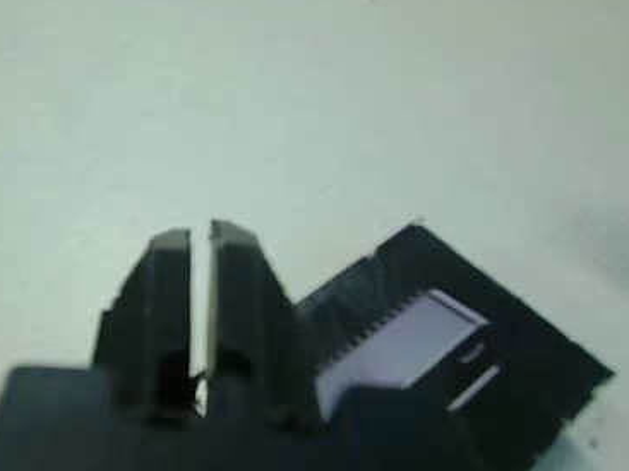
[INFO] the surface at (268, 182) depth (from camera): 6.0 in
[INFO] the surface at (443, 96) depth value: 7.4 in
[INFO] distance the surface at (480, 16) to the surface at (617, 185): 3.6 in
